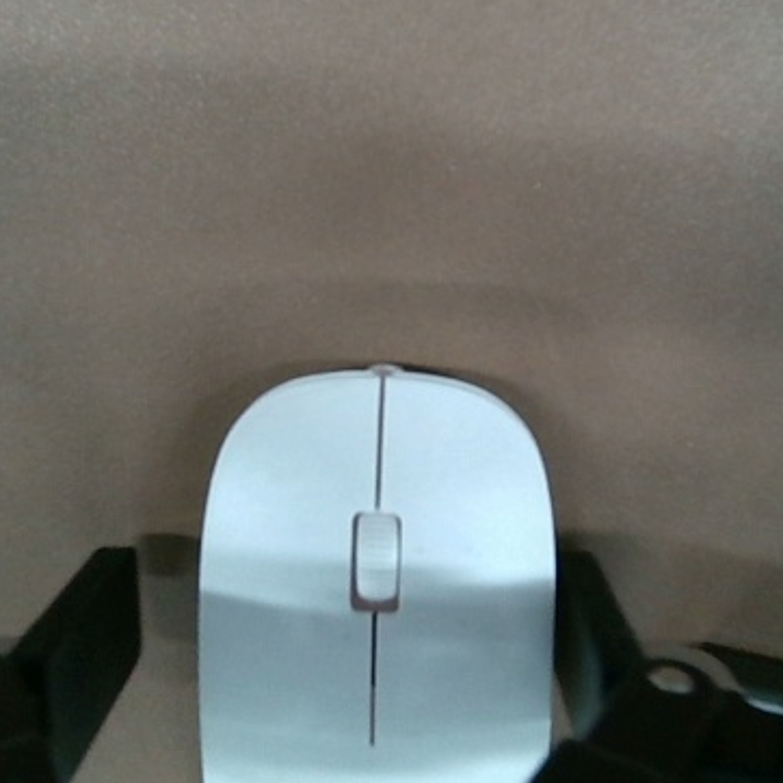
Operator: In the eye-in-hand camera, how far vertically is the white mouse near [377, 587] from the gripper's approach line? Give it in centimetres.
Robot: 2.1 up
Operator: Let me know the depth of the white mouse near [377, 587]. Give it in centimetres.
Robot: 12.9
